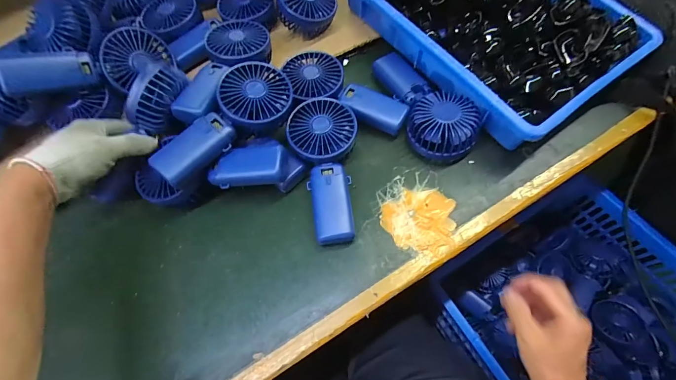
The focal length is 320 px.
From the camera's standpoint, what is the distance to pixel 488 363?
55.6 centimetres

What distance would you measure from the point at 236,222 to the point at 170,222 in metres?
0.079

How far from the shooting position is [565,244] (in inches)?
28.40

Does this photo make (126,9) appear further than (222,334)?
Yes

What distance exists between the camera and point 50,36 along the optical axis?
40.4cm

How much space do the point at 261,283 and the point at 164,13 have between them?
427 millimetres

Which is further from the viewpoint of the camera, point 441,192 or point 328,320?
point 441,192

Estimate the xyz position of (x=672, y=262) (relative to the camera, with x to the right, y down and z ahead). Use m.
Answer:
(0.677, 0.147, 0.656)

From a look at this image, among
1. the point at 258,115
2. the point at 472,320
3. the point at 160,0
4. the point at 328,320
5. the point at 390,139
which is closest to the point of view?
the point at 328,320

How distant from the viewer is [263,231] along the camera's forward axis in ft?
1.318

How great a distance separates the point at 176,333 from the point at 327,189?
0.227 metres

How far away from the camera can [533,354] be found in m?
0.347

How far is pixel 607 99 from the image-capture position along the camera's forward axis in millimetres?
424

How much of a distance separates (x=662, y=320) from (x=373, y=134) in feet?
2.528

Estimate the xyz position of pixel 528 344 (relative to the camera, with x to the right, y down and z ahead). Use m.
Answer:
(0.206, 0.167, 0.351)

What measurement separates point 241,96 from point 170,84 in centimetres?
8.9

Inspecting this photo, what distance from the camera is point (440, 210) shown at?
1.274 ft

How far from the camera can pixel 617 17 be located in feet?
1.355

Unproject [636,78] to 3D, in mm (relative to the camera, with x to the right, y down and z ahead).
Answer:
(390, -145, 423)

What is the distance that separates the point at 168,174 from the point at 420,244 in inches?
11.27

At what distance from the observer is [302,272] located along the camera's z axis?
1.221 feet

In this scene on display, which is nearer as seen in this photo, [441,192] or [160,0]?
[441,192]

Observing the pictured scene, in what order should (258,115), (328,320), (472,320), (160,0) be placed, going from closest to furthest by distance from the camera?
(328,320), (258,115), (160,0), (472,320)
